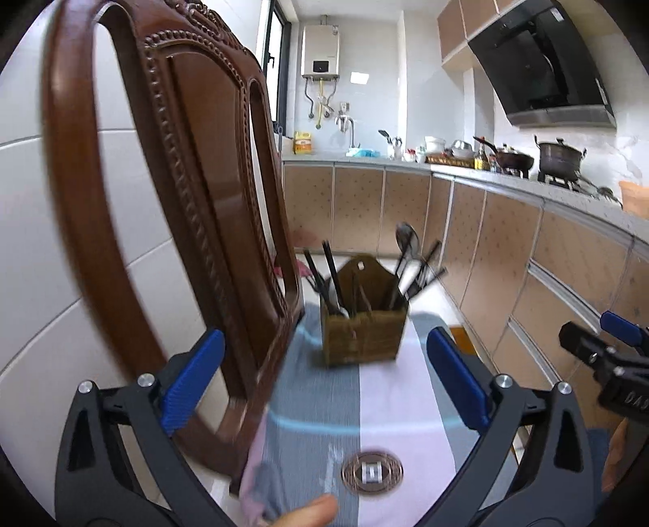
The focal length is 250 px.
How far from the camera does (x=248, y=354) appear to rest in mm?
276

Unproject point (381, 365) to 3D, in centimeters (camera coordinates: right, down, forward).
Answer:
(10.5, 20.2, 43.0)

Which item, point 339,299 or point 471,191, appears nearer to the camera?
point 339,299

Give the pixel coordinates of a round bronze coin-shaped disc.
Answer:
[371, 471]

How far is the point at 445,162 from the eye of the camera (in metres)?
1.55

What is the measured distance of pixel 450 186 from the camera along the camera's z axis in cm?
140.2

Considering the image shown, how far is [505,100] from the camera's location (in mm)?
1064

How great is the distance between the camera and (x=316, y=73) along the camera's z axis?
1.78 meters

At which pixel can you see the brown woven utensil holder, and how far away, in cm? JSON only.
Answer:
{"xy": [362, 336], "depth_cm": 40.0}

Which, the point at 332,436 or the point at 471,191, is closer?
the point at 332,436

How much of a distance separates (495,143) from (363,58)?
4.594 ft

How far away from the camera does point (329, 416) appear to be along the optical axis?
330 millimetres

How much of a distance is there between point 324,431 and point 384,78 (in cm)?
249.8

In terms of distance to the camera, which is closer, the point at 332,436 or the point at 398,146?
the point at 332,436

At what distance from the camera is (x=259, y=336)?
1.048 feet

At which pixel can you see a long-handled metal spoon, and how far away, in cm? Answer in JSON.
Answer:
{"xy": [405, 247], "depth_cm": 42.8}

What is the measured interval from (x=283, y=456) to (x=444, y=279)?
1.47 m

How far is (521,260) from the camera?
723 millimetres

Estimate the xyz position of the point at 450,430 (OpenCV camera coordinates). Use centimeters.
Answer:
(18.9, 26.2, 27.5)

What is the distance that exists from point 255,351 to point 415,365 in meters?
0.30
